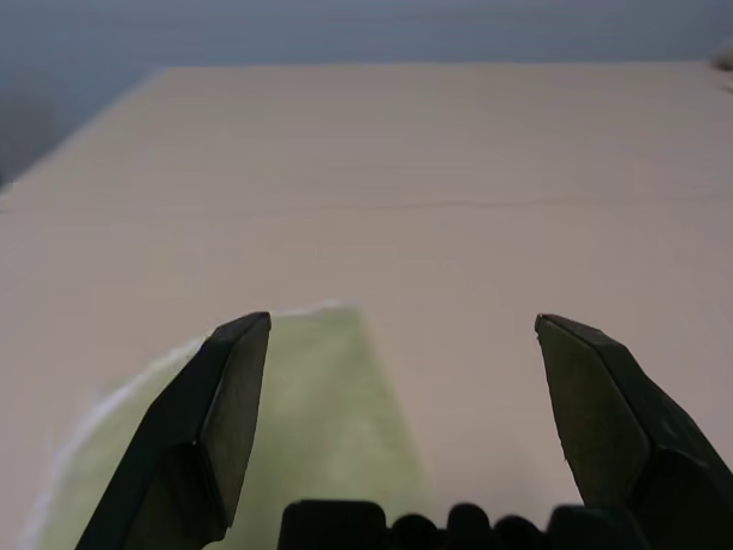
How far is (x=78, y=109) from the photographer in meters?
1.047

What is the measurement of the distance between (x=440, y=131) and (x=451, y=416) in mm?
407

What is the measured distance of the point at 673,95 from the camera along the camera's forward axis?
68.2 cm

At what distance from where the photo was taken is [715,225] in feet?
1.225

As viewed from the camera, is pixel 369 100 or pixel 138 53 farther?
pixel 138 53

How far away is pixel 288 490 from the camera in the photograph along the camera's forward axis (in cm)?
19.1

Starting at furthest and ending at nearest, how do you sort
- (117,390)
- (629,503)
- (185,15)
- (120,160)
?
(185,15) → (120,160) → (117,390) → (629,503)

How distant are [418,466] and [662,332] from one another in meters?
0.169

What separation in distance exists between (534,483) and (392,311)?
124 millimetres

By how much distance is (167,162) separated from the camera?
481mm

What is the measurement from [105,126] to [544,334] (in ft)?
2.046

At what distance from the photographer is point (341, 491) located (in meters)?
0.191

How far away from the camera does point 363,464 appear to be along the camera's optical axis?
20.1cm

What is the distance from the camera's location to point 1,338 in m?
0.265

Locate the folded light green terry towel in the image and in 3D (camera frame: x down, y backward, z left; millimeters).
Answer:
[310, 423], at (69, -218, 26)

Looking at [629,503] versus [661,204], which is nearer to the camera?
[629,503]

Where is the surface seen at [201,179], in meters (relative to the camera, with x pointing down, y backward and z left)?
(-0.090, -0.447, 0.156)

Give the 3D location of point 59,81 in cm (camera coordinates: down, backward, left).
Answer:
(-41.7, -100.9, 65.9)
